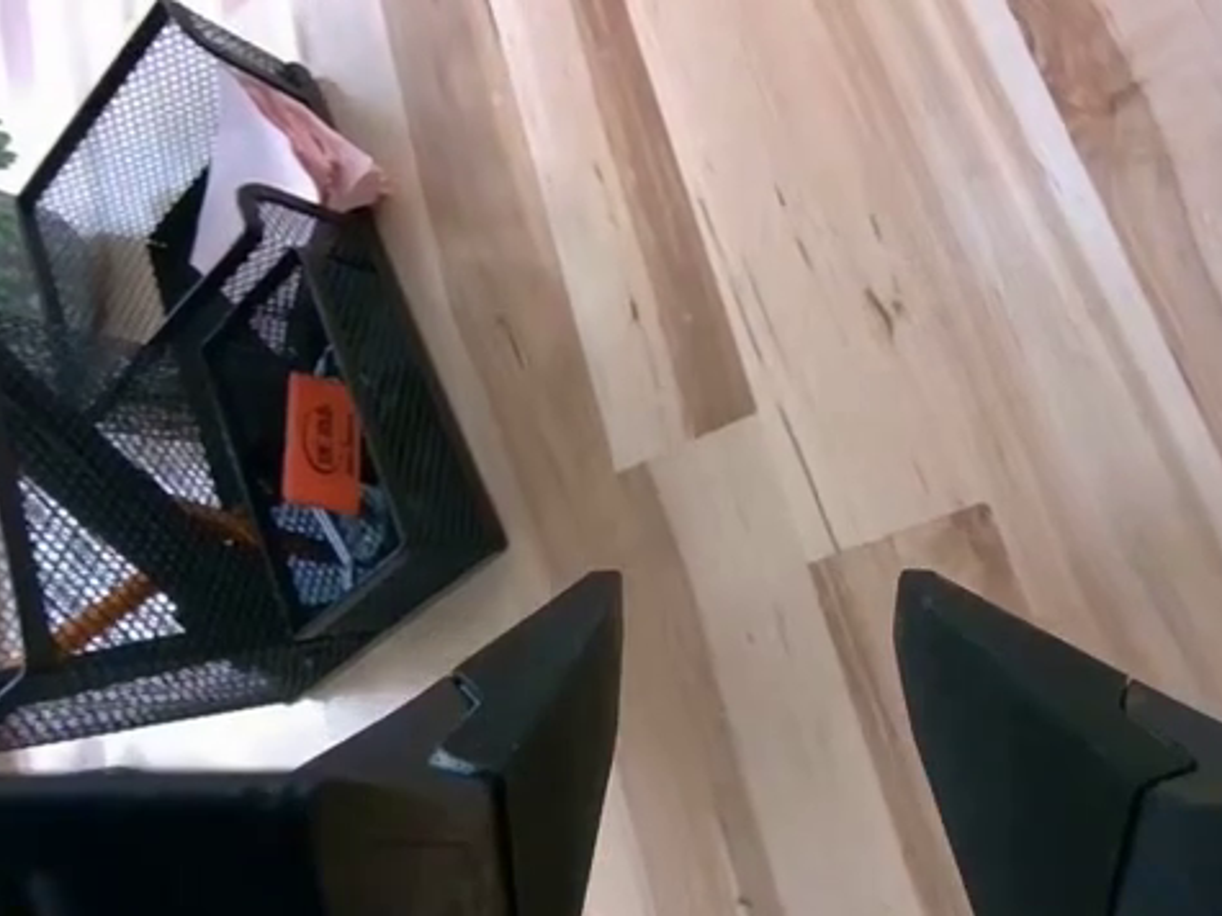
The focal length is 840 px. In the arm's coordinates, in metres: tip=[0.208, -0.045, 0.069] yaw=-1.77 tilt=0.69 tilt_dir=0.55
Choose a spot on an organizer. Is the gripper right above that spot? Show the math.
Organizer: pixel (124, 510)
Going straight down, the gripper lands at: (943, 602)
Gap right in the image ≈ -0.190 m
Gap up in the image ≈ 0.024 m
Image right, in the arm's axes = (cos(yaw), sin(yaw)) = (cos(-1.77), sin(-1.77)) = (-0.198, -0.980)
Image up, in the arm's axes = (-sin(yaw), cos(yaw)) = (0.980, -0.198)
Move = gap right × image right + gap up × image up = -0.190 × (-0.198, -0.980) + 0.024 × (0.980, -0.198) = (0.061, 0.181) m
Goal = tip + move = (0.208, -0.045) + (0.061, 0.181) = (0.269, 0.136) m
Distance to move = √(0.061² + 0.181²) = 0.191 m
Lined up (within 0.02 m)? 0.191 ≥ 0.02, so no
